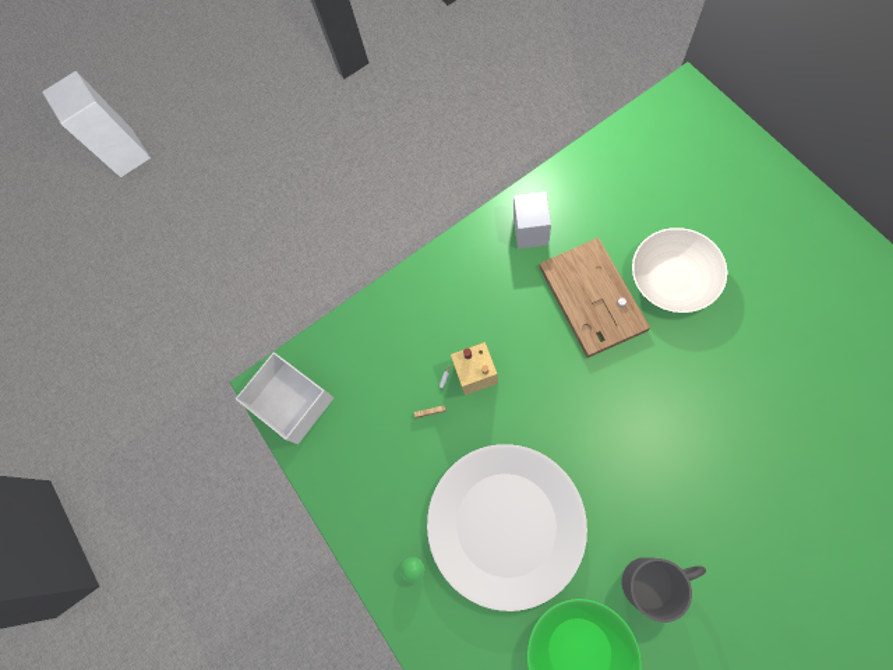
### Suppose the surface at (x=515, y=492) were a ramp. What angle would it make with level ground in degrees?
0 deg

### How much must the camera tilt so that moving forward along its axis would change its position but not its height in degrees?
72 deg

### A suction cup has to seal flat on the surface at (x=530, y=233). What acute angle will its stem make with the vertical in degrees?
89 deg

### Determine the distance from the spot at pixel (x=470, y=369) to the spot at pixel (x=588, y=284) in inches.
11 inches

